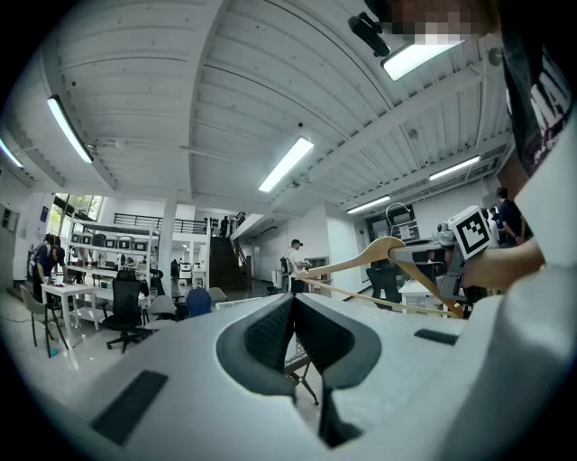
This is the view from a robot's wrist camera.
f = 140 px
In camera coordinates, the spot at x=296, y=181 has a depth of 231.0 cm.
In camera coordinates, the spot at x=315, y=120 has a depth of 133.4 cm.
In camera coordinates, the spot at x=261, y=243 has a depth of 592.8 cm.
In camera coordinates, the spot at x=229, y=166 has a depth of 202.6 cm.
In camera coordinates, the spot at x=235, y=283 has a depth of 446.6 cm.
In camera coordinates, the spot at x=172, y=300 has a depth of 194.6 cm.
